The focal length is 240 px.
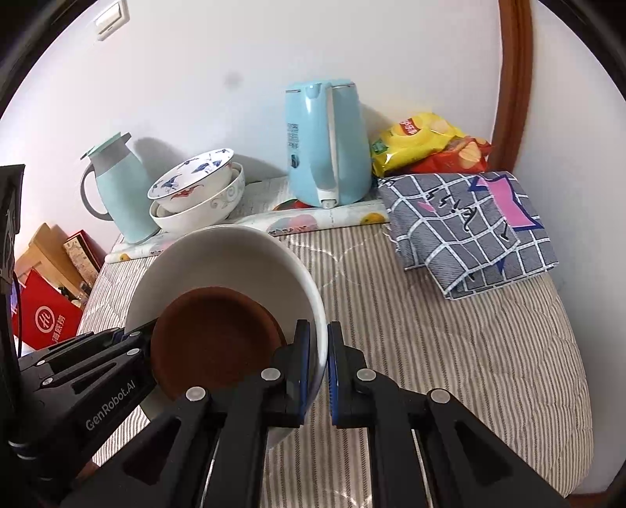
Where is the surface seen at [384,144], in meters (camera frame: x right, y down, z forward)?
(0.116, -0.213, 0.372)

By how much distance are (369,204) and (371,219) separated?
0.023 meters

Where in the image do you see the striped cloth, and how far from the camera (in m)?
[450, 352], 0.225 m

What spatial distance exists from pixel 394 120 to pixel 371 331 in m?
0.409

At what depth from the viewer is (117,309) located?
32.1 cm

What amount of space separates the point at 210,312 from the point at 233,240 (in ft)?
0.137

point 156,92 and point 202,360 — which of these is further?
point 156,92

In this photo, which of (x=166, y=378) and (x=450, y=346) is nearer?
(x=166, y=378)

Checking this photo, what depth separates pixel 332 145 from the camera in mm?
270

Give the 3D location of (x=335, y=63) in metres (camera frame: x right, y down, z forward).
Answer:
(0.032, -0.363, 0.317)

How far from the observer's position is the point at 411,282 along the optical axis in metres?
0.290

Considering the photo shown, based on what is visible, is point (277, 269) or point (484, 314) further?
point (484, 314)

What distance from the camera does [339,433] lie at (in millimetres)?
191

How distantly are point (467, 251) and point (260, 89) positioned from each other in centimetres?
43.2

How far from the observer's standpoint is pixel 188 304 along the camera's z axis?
0.112 m

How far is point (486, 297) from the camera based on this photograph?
0.256m

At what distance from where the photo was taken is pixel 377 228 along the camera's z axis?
0.355 meters

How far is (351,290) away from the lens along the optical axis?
29.4 cm
